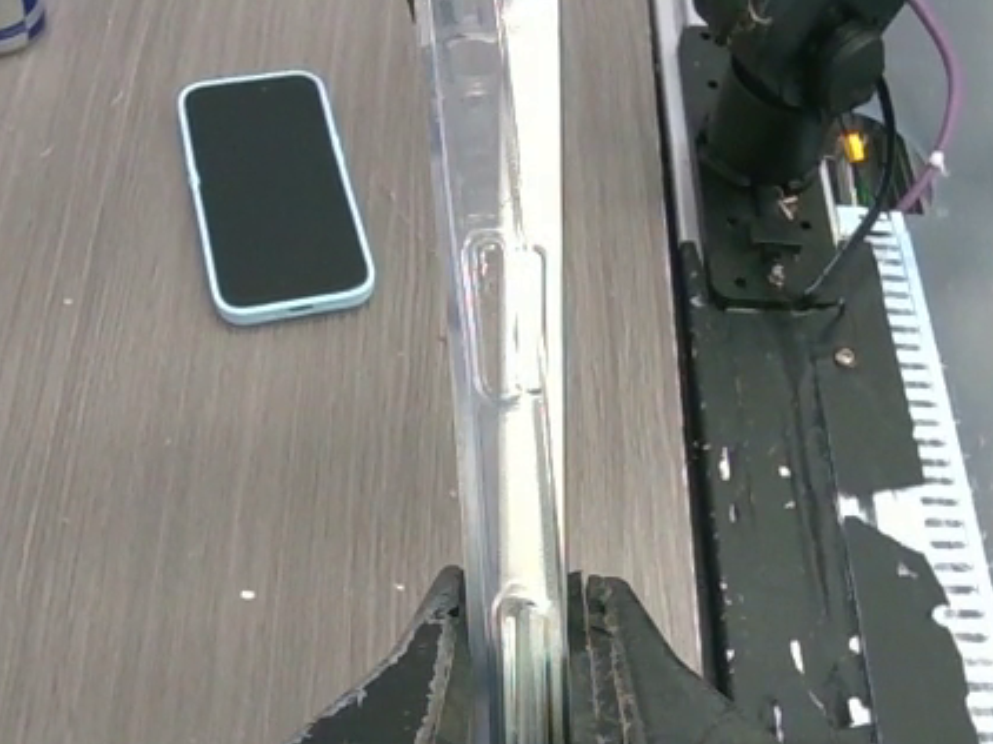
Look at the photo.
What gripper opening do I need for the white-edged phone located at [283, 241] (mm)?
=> 76 mm or so.
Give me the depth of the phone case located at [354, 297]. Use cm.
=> Approximately 48.6 cm.
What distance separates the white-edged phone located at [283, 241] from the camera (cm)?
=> Roughly 49.3 cm.
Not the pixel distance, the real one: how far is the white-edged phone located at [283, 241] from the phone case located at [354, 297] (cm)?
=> Approximately 4.6 cm.
